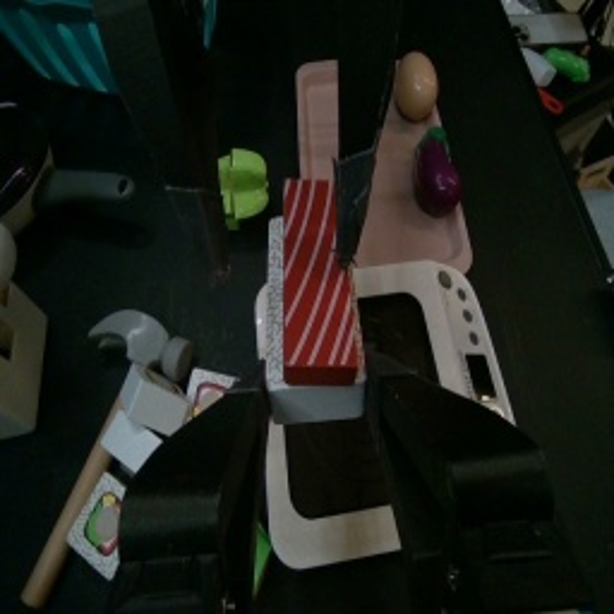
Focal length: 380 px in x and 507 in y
The photo places point <567, 411> at a depth of 27cm.
Between point <97, 262> and point <89, 428>, the one lying at greater depth is point <97, 262>.
The Euclidean distance from point <89, 428> to point <97, 262> measures 10cm.
